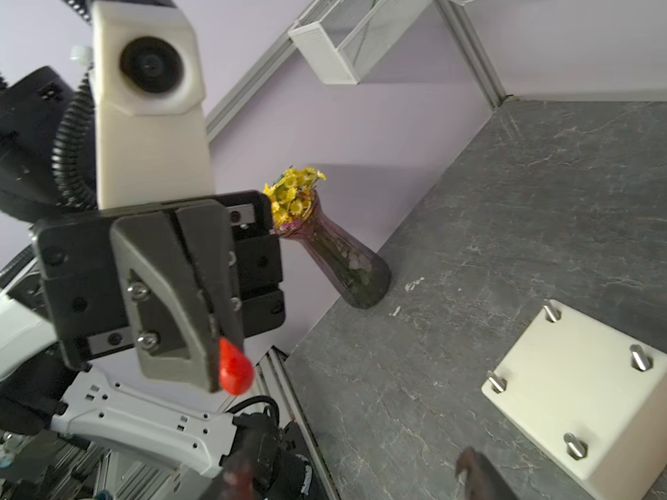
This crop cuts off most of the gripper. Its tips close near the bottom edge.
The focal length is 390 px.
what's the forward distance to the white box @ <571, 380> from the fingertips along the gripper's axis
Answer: 188 millimetres.
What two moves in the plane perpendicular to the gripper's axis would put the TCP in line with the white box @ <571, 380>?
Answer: 178 millimetres right, 145 millimetres down.
